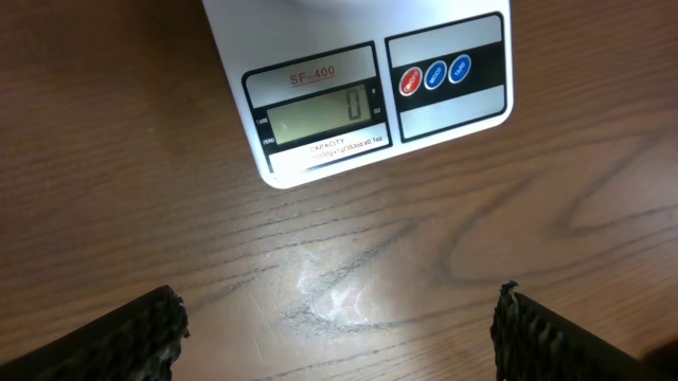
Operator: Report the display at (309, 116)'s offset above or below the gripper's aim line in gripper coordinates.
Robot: 0.029 m up
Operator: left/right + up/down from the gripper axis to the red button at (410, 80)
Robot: 0.037 m right, then 0.044 m up
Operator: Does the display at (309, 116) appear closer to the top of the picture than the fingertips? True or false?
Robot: True
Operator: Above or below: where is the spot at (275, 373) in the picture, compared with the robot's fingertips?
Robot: Below
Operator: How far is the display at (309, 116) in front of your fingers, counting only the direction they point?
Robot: Approx. 0.103 m
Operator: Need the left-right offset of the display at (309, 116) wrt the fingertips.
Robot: 0.016 m left
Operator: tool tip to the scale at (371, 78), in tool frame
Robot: 0.016 m right, then 0.046 m up, then 0.113 m forward
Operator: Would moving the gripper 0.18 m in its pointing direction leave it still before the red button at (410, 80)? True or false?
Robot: False
